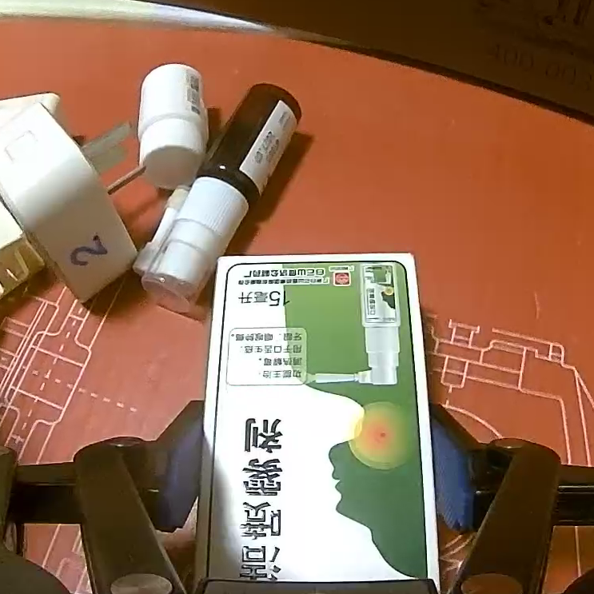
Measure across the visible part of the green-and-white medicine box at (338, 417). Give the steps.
Physical size ~ 4.8 cm
Edges: (204, 421), (428, 416)
Apparent size = sqrt((428 - 204)**2 + (421 - 416)**2) = 224 px
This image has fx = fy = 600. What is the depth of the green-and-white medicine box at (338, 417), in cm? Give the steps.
Depth = focal length * physical size / apparent size = 600 * 4.8 / 224 = 12.9 cm
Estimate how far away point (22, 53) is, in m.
0.284
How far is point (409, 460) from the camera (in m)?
0.119
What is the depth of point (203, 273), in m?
0.190
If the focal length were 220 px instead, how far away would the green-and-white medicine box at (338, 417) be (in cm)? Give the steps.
Depth = focal length * physical size / apparent size = 220 * 4.8 / 224 = 4.7 cm
